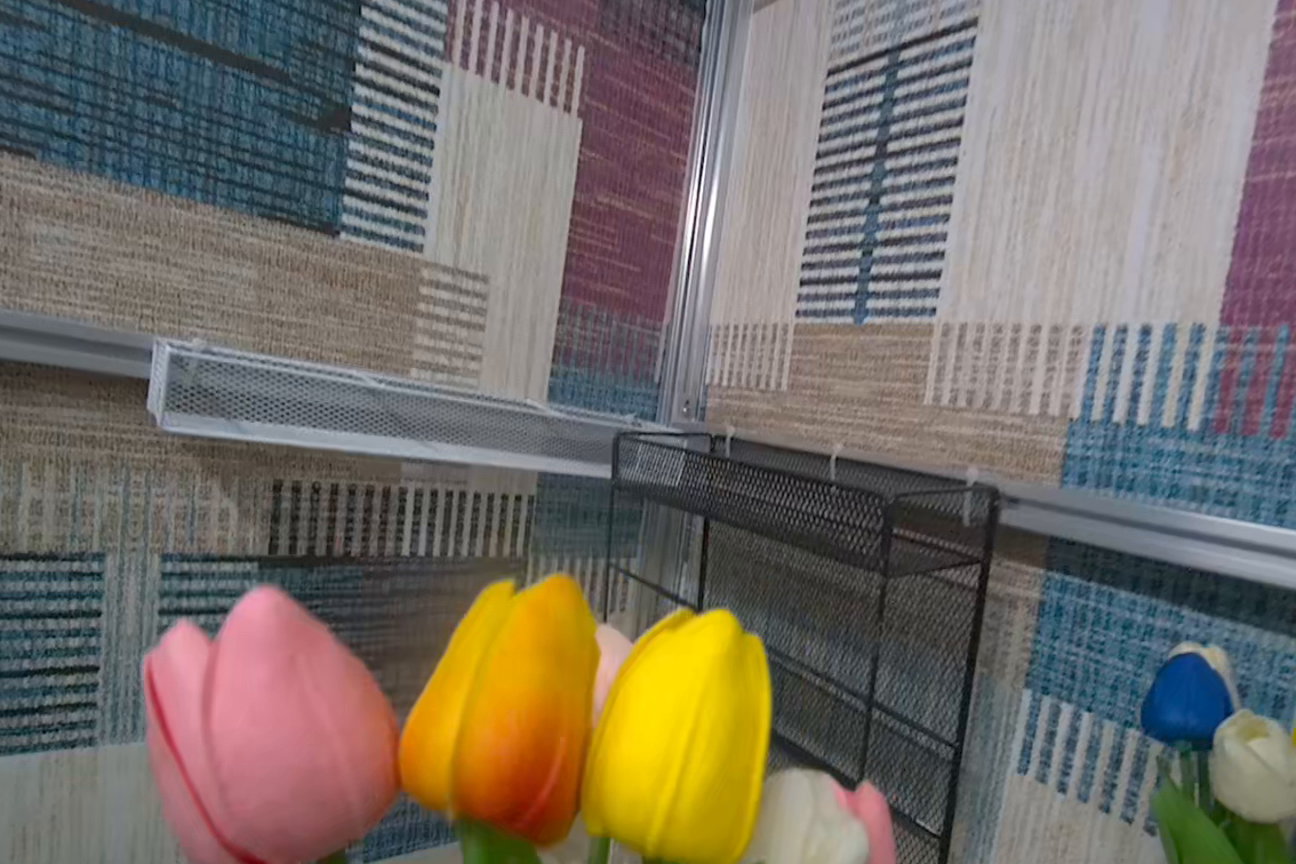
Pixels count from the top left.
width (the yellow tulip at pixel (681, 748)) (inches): 1
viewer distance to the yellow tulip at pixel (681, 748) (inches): 5
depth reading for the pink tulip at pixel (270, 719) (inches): 5
